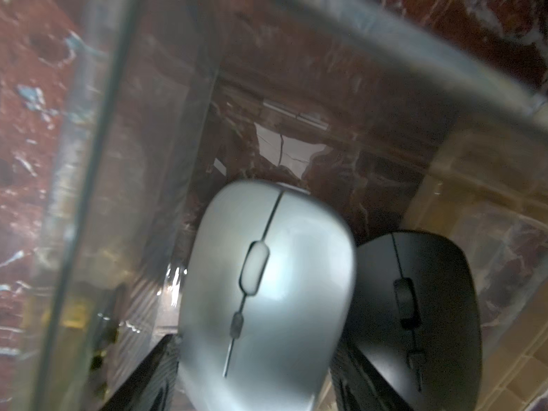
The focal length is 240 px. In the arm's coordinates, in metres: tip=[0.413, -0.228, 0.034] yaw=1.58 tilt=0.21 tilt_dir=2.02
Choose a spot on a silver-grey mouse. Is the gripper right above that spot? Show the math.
Silver-grey mouse: pixel (267, 283)
Going straight down, the gripper lands at: (245, 306)
Gap right in the picture ≈ 0.003 m
Gap up in the picture ≈ 0.032 m
Picture right, in the arm's axes = (cos(yaw), sin(yaw)) = (cos(1.58), sin(1.58)) = (-0.009, 1.000)
Picture up, in the arm's axes = (-sin(yaw), cos(yaw)) = (-1.000, -0.009)
Move = gap right × picture right + gap up × picture up = 0.003 × (-0.009, 1.000) + 0.032 × (-1.000, -0.009) = (-0.032, 0.003) m
Goal = tip + move = (0.413, -0.228) + (-0.032, 0.003) = (0.381, -0.225) m
Distance to move = √((-0.032)² + 0.003²) = 0.032 m
Lined up (within 0.02 m)? 0.032 ≥ 0.02, so no
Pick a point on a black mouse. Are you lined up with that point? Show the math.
Black mouse: pixel (426, 309)
Going straight down, the gripper lands at: (245, 306)
Gap right in the picture ≈ 0.071 m
Gap up in the picture ≈ 0.010 m
Picture right, in the arm's axes = (cos(yaw), sin(yaw)) = (cos(1.58), sin(1.58)) = (-0.009, 1.000)
Picture up, in the arm's axes = (-sin(yaw), cos(yaw)) = (-1.000, -0.009)
Move = gap right × picture right + gap up × picture up = 0.071 × (-0.009, 1.000) + 0.010 × (-1.000, -0.009) = (-0.011, 0.071) m
Goal = tip + move = (0.413, -0.228) + (-0.011, 0.071) = (0.402, -0.157) m
Distance to move = √((-0.011)² + 0.071²) = 0.072 m
Lined up (within 0.02 m)? 0.072 ≥ 0.02, so no
